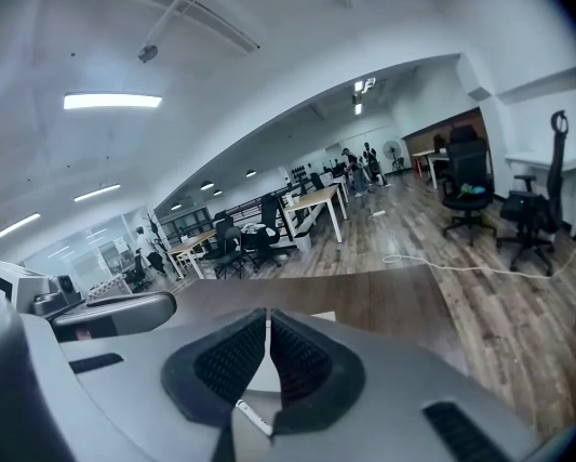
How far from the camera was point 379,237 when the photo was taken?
2.08m

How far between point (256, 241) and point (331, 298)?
1.98 meters

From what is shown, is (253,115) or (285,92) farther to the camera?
(253,115)

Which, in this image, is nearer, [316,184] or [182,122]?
[182,122]

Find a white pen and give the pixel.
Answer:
(250, 417)

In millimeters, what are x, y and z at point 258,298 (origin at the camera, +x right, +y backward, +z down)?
(-106, -576, 252)

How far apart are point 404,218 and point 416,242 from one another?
31.30 inches

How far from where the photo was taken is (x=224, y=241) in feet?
8.73

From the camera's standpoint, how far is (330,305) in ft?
1.43

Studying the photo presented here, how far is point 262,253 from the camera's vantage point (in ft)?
8.90

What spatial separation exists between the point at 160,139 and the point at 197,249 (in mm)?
2998

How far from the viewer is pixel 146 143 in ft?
9.10

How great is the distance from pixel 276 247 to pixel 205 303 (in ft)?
7.30

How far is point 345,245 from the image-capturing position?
2247 mm

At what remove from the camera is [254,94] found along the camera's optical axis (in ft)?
6.54

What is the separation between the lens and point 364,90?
3.03 m

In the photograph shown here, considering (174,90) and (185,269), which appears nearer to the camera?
(174,90)

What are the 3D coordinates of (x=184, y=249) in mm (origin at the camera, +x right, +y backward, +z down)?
(-1870, -2582, 339)
